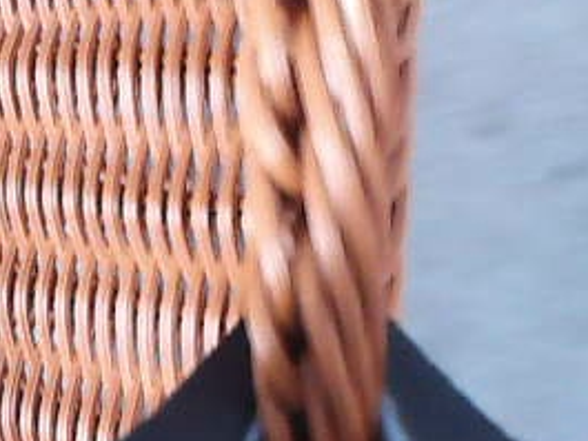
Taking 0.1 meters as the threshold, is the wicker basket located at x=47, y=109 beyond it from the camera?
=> yes
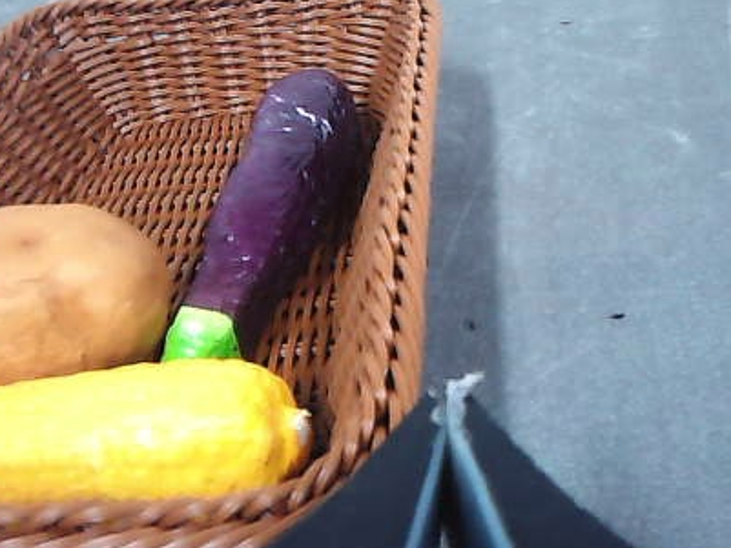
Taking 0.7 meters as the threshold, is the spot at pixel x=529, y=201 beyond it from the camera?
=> no
